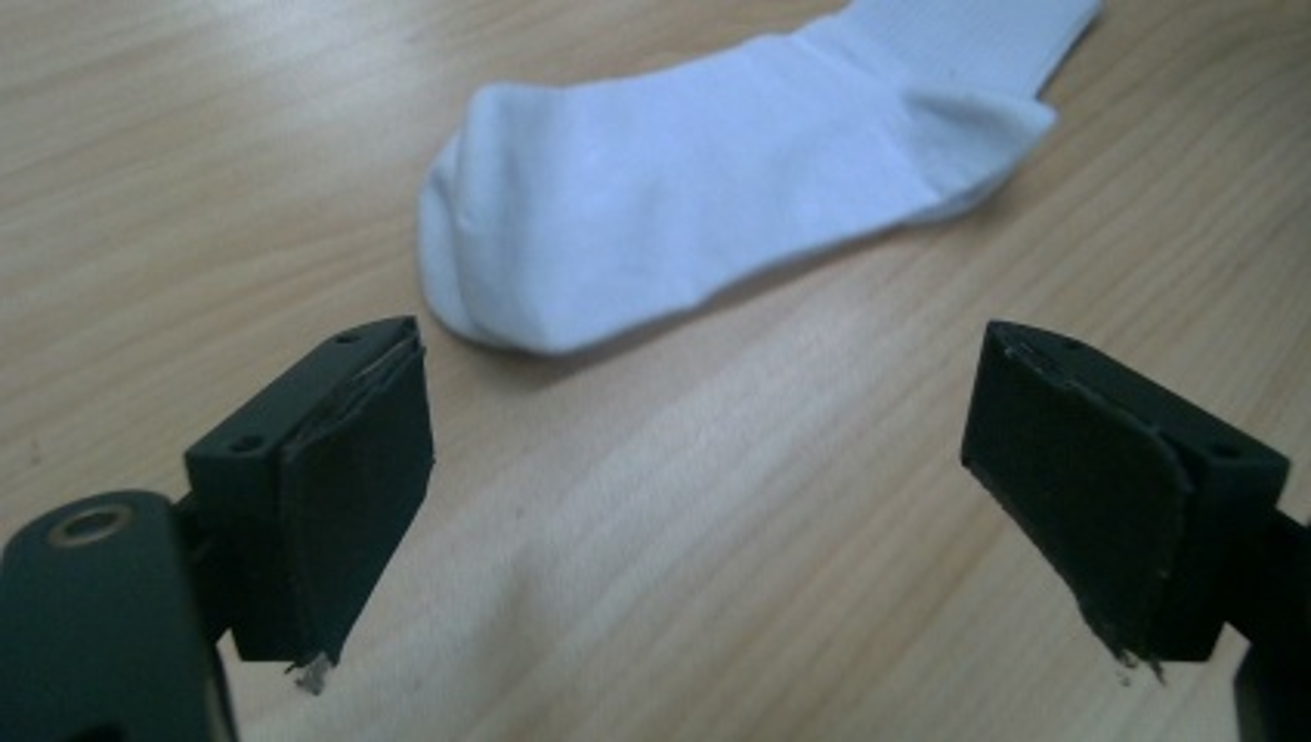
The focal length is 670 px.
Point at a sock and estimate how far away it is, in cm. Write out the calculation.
Location: (626, 193)
Edges: (423, 243), (1034, 101)
Apparent size = sqrt((1034 - 423)^2 + (243 - 101)^2) = 627 px
Physical size: about 18.3 cm
Depth = focal length * physical size / apparent size = 670 * 18.3 / 627 = 19.6 cm
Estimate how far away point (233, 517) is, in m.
0.065
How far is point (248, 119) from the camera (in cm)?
20.7
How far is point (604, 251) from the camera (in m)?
0.180
